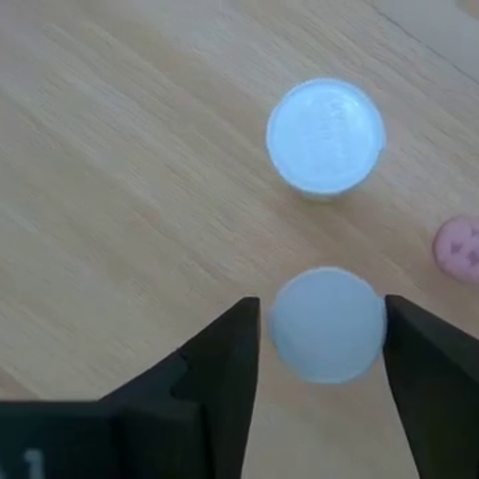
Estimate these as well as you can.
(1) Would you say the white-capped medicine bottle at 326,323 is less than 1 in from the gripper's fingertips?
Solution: yes
